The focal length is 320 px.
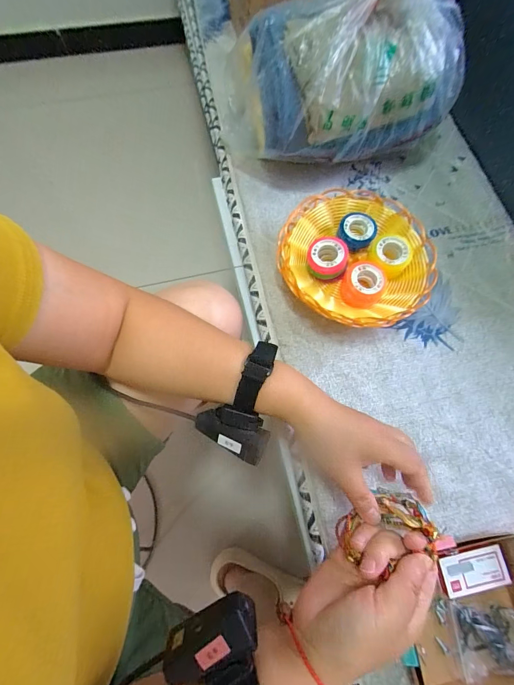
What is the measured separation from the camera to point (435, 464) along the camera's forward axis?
0.379 m

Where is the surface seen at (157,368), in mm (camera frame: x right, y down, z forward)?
(-92, 24, 294)

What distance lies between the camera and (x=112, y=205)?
65.50 inches

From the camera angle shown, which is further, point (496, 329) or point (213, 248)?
point (213, 248)

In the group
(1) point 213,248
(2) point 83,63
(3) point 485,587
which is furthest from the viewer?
(1) point 213,248

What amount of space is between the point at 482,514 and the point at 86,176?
1921 millimetres

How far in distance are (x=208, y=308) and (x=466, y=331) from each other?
1.150ft

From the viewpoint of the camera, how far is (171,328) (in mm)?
299

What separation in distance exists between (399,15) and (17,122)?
1.684 meters

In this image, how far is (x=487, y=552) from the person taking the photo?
0.335 m

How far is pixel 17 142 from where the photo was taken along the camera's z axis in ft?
4.677

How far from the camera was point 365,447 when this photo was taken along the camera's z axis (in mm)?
282

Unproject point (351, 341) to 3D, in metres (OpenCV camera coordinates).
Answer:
(0.126, -0.001, 0.426)

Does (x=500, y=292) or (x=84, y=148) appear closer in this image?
(x=500, y=292)

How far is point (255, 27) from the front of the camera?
39.0 centimetres

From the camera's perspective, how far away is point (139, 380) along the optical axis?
0.300 m

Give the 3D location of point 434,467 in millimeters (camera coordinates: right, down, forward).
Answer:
(211, 149, 378)

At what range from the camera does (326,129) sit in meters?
0.405

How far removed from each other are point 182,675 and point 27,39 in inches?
74.47

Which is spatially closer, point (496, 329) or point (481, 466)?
point (481, 466)

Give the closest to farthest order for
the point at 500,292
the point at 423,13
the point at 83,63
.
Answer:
the point at 423,13 < the point at 500,292 < the point at 83,63

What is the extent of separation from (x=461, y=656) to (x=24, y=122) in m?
2.056

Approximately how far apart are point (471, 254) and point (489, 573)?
0.414 metres
